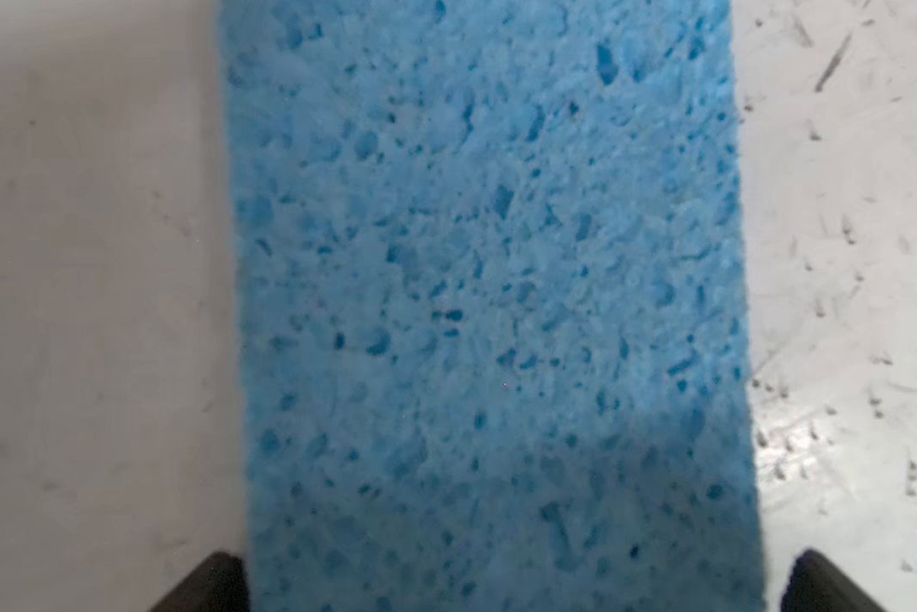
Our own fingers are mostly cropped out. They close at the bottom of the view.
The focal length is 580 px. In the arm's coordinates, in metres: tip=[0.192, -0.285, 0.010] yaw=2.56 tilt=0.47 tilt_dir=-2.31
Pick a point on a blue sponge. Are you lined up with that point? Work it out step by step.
Blue sponge: at (483, 116)
Spot straight below the gripper: (506, 582)
Offset right in the image ≈ -0.004 m
Offset up in the image ≈ 0.069 m
Image right, in the arm's axes = (cos(yaw), sin(yaw)) = (cos(2.56), sin(2.56)) = (-0.836, 0.549)
Image up, in the arm's axes = (-sin(yaw), cos(yaw)) = (-0.549, -0.836)
Move = offset right × image right + offset up × image up = -0.004 × (-0.836, 0.549) + 0.069 × (-0.549, -0.836) = (-0.035, -0.060) m
Target = tip + move = (0.192, -0.285) + (-0.035, -0.060) = (0.157, -0.345) m
Distance to move = √((-0.035)² + (-0.060)²) = 0.069 m
Lined up (within 0.02 m)? 0.069 ≥ 0.02, so no
